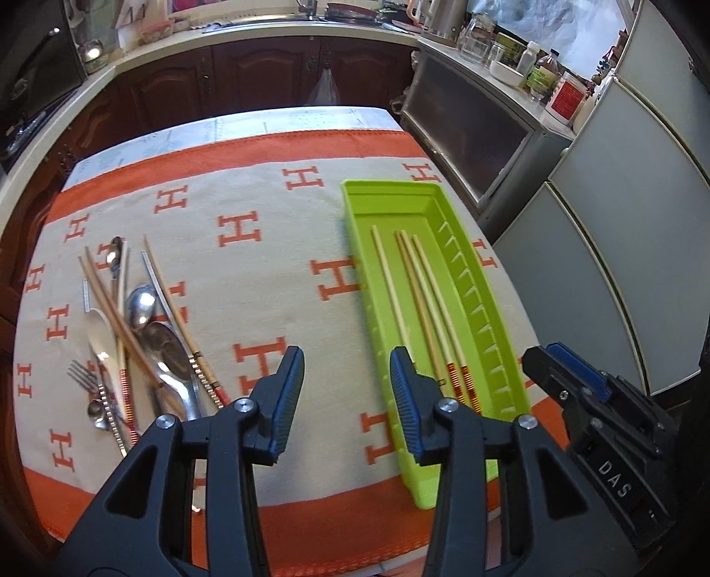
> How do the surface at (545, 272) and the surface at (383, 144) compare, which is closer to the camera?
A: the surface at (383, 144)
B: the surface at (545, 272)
A
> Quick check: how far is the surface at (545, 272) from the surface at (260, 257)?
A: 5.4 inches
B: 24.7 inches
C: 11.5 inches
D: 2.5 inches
B
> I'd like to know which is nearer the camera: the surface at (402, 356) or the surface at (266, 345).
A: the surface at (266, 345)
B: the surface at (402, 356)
B
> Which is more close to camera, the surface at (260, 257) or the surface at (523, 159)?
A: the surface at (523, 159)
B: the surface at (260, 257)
B
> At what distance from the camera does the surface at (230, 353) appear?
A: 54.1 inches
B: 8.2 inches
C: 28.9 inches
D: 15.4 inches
B
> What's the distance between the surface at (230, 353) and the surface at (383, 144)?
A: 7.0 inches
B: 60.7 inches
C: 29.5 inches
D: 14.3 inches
D
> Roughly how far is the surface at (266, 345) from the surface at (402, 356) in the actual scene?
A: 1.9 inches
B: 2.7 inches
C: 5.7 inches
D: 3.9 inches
C
